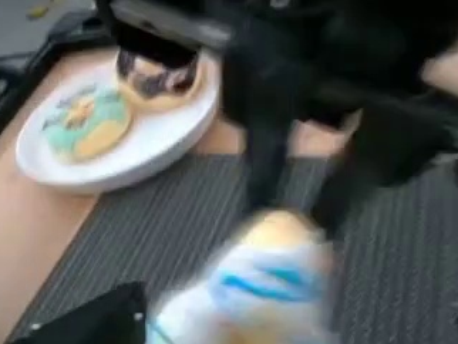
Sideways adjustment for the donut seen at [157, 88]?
left 10.2 centimetres
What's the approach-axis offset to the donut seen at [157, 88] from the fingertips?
33.4 centimetres
